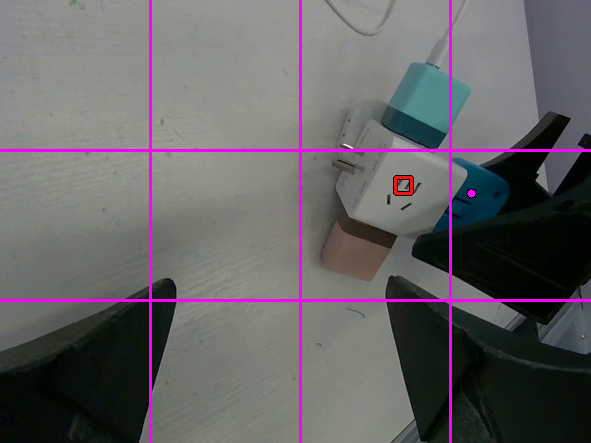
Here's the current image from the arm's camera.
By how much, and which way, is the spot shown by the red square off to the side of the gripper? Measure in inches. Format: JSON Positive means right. {"right_in": 2.9}
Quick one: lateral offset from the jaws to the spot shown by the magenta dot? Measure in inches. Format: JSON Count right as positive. {"right_in": 5.2}
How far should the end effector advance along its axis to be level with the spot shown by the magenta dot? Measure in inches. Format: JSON {"answer_in": 4.2}
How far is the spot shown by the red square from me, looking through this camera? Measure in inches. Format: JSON {"answer_in": 9.1}
